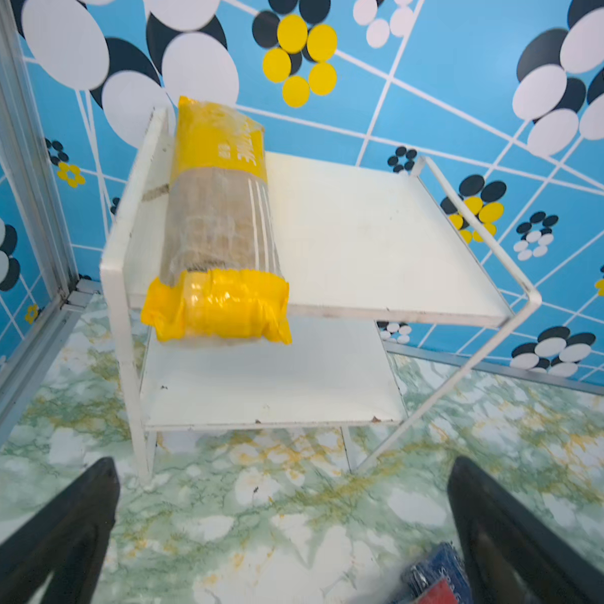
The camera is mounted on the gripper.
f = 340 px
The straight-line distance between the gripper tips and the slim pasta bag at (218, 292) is 0.086 meters.
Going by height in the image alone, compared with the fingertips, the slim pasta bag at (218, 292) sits higher.
